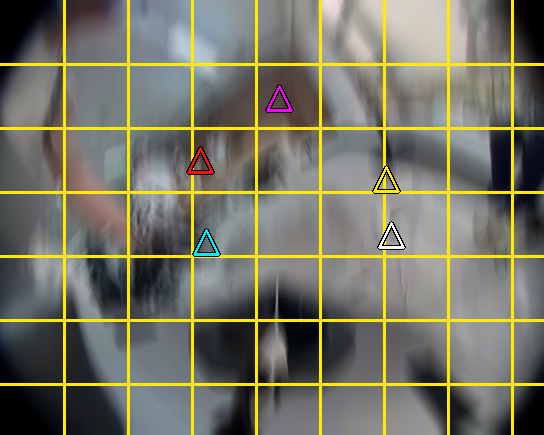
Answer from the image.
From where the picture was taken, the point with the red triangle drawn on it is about 335.5 cm away.
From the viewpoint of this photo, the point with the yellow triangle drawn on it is 93.9 cm away.
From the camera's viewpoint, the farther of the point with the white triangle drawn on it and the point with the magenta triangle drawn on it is the point with the magenta triangle drawn on it.
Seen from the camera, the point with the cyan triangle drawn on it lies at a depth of 27.1 cm.
